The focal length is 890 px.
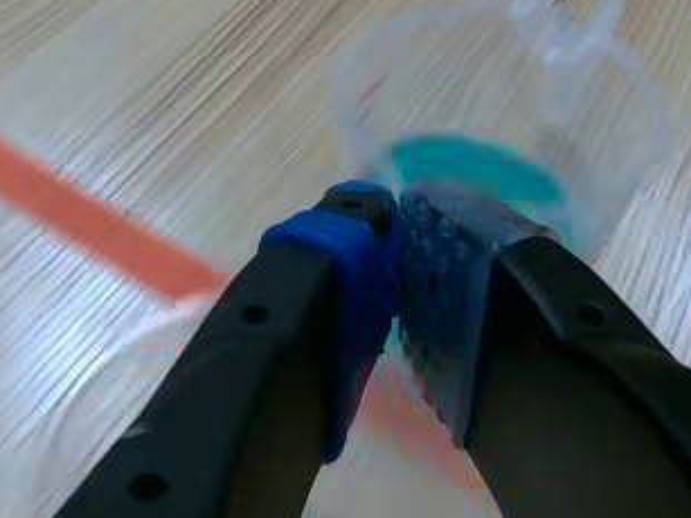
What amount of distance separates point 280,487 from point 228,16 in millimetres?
336

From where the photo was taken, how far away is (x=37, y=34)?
363 mm

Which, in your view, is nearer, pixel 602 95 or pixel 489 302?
pixel 489 302

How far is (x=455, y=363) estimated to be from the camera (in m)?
0.097

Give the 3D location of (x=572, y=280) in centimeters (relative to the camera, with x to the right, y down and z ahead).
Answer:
(2.1, 0.2, 8.4)

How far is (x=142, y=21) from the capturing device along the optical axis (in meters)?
0.376

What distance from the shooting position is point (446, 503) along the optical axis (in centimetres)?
27.3

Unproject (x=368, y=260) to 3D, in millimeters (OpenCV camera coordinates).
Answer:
(2, 0, 97)

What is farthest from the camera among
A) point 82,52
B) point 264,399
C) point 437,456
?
point 82,52

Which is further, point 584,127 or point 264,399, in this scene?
point 584,127

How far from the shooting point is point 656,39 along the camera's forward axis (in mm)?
415

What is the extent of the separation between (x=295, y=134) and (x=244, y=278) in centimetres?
26.9

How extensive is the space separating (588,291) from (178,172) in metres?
0.265

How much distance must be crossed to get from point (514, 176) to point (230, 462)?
0.245 m

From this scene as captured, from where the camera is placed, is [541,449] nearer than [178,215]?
Yes

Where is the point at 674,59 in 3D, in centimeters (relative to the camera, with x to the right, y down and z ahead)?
(15.3, -9.3, 40.8)

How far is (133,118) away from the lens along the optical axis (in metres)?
0.343

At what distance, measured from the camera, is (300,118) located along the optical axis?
356 mm

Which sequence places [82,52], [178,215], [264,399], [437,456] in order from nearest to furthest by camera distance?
1. [264,399]
2. [437,456]
3. [178,215]
4. [82,52]

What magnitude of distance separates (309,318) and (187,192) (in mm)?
252

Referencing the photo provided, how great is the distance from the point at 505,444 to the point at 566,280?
1.8 cm

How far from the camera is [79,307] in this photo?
0.293m

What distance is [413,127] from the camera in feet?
0.983
